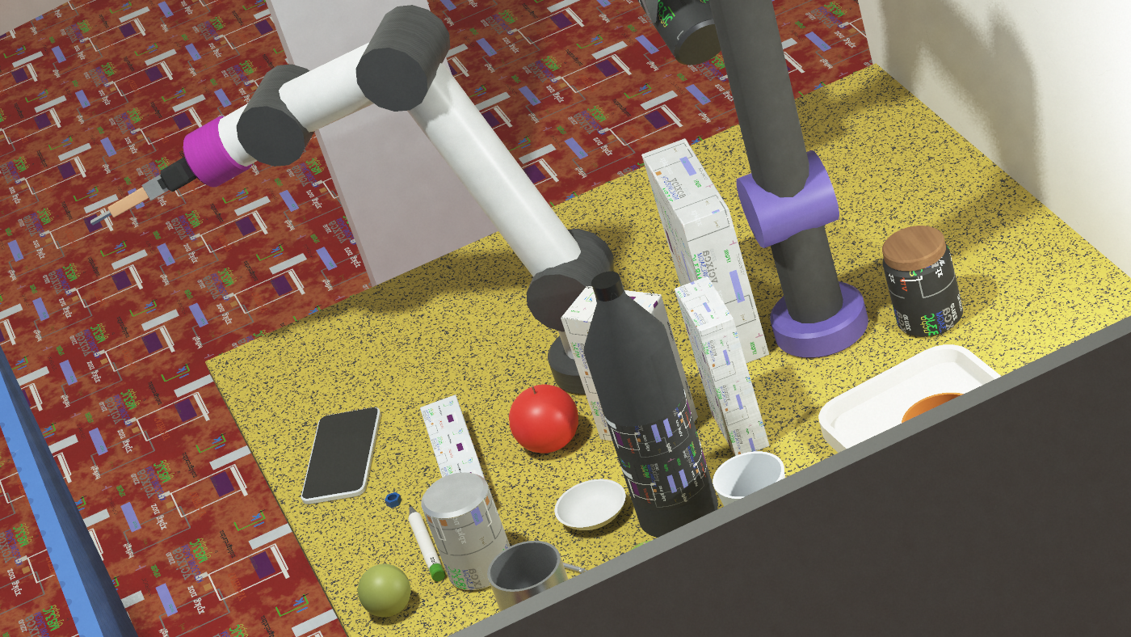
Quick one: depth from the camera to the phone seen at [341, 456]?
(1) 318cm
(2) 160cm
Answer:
(1)
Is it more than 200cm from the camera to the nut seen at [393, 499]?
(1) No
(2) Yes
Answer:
(2)
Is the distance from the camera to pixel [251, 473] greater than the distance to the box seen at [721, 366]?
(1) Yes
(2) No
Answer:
(1)
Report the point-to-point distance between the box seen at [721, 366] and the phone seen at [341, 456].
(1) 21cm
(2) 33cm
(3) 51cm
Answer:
(3)
